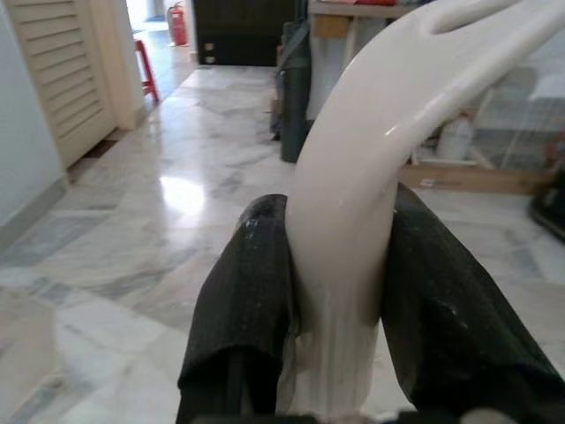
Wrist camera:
Question: Who's farther from the camera here, the spot at (5,360) or the spot at (388,200)? Answer in a sentence.
Answer: Looking at the spot at (5,360) and the spot at (388,200), the one further back is the spot at (5,360).

Question: distance from camera to the spot at (389,211)? Answer in a sentence.
Answer: The spot at (389,211) has a depth from the camera of 6.3 centimeters.

Question: Along the optical axis, what's the offset from the spot at (355,306) to the spot at (7,389)? Answer in a sentence.
Answer: The depth gap between the spot at (355,306) and the farther spot at (7,389) is 72.6 centimeters.

Question: Work out how far the spot at (345,377) is from the camera's viewpoint. Answer in a sentence.
Answer: The distance from the camera to the spot at (345,377) comes out to 8.7 centimeters.

Question: Give the depth of the spot at (345,283) relative to the camera. Answer in a sentence.
Answer: The camera is separated from the spot at (345,283) by 6.7 centimeters.

Question: The spot at (345,377) and the spot at (388,200): distance? Answer in a sentence.
Answer: The segment joining the spot at (345,377) and the spot at (388,200) has a length of 5.1 centimeters.

